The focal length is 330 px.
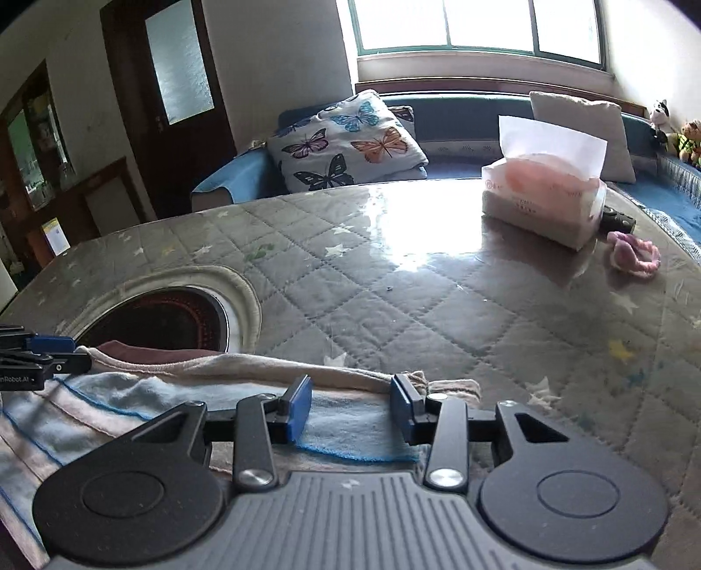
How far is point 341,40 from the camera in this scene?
1361 millimetres

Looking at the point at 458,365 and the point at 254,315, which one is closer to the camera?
the point at 458,365

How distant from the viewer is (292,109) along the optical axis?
5.302ft

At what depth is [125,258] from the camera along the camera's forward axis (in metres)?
0.43

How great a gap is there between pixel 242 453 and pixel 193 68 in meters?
2.75

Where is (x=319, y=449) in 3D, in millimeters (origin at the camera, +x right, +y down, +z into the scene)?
(-14, 68, 141)

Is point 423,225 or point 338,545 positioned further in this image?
point 423,225

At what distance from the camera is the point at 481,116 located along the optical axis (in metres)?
1.39

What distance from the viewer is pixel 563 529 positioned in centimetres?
3.6

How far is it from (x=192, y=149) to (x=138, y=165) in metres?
0.46

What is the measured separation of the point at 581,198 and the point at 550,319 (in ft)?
0.43

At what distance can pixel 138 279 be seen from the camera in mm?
360

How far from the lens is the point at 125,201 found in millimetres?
2091

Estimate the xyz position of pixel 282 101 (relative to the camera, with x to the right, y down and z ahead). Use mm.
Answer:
(-391, -1167, 1611)

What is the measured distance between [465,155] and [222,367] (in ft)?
5.61

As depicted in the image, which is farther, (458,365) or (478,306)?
(478,306)

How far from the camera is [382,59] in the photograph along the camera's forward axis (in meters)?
1.84

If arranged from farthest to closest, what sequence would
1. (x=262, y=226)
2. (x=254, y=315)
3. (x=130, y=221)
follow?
(x=130, y=221) > (x=262, y=226) > (x=254, y=315)

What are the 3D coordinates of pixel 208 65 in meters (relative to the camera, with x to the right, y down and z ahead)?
(-0.862, -1.449, 1.468)

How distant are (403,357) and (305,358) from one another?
6.5cm

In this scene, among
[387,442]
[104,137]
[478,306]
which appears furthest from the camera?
[104,137]

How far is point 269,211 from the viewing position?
0.43m

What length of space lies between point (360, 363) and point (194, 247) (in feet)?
0.99
